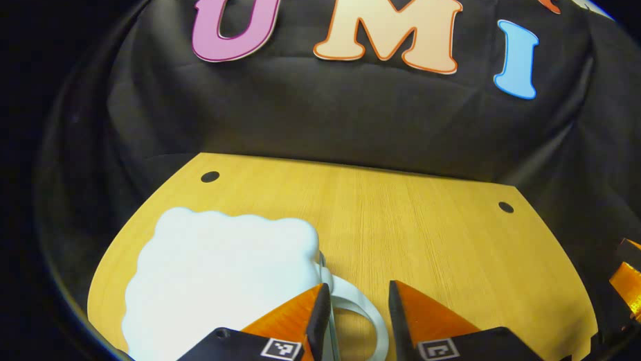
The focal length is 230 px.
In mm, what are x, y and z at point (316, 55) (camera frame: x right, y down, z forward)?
(-25, -323, 436)

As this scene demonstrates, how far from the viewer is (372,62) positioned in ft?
1.42

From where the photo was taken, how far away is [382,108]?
50.8 centimetres

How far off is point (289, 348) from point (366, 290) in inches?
10.65

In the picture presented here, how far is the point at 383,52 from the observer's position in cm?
41.0

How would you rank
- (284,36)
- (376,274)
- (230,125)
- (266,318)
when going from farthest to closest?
1. (230,125)
2. (284,36)
3. (376,274)
4. (266,318)

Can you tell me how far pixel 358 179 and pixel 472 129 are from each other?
370mm

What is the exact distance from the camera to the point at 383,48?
0.40 m

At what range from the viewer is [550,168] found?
41.7 cm

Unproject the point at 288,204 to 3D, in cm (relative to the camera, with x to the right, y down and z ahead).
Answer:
(-7.0, 5.8, 46.7)

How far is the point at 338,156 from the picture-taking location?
62.3 centimetres

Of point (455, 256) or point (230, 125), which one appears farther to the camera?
point (230, 125)

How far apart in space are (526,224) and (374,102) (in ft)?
1.81

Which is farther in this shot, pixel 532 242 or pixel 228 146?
pixel 228 146

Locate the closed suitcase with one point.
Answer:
(218,279)

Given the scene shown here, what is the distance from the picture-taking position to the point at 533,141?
44.7 centimetres

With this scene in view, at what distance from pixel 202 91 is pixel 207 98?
0.103 feet

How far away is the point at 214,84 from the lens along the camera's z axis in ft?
1.64
